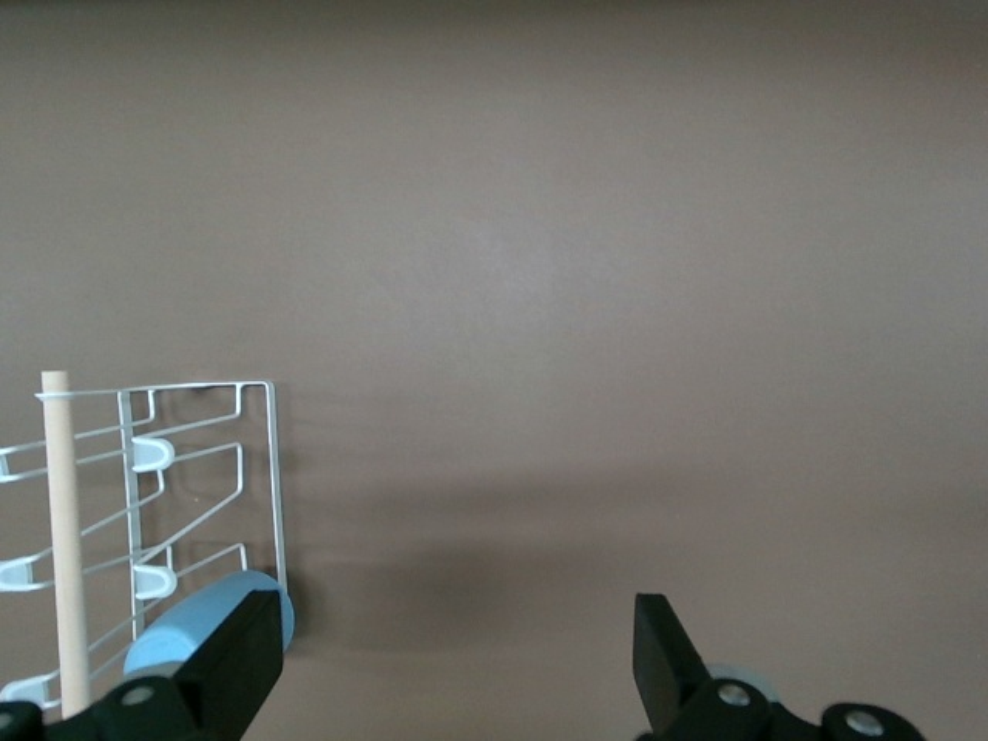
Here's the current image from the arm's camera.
Question: How far forward until the jaws are level with the light wooden dowel located at (59, 443)? Use inches. Tell me briefly.
Answer: Something like 7.1 inches.

Question: Horizontal and vertical move so the jaws point at the light wooden dowel located at (59, 443)? Use inches. Tell me briefly.
Answer: Shift it 9.7 inches left and 0.3 inches up.

